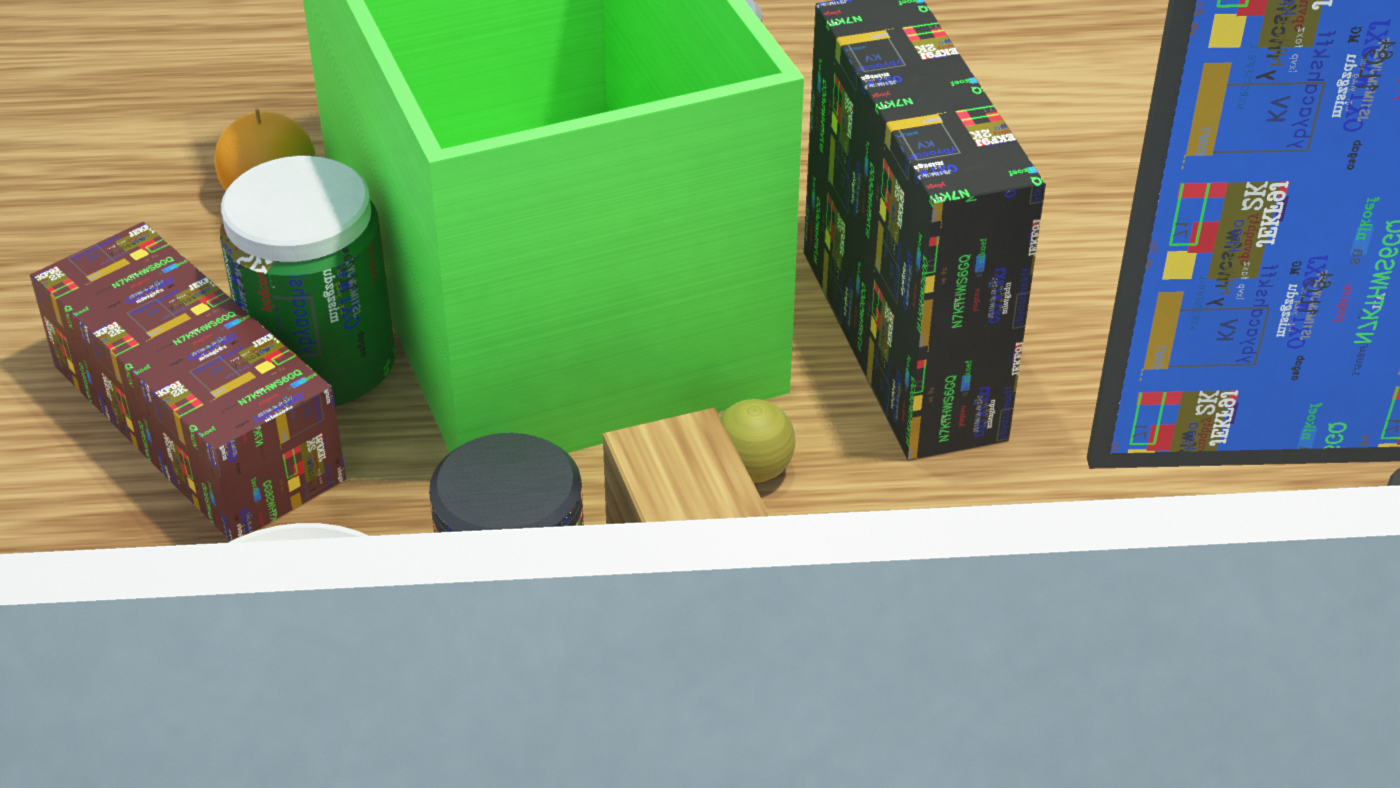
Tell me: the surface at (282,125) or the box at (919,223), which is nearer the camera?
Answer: the box at (919,223)
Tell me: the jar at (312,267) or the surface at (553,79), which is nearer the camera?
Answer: the jar at (312,267)
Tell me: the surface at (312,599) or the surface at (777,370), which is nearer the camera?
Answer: the surface at (312,599)
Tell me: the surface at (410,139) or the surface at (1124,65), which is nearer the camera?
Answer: the surface at (410,139)
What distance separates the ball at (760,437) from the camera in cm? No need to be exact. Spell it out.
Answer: one hundred thirteen centimetres
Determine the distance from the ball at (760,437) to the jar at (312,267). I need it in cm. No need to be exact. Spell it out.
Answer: twenty-six centimetres
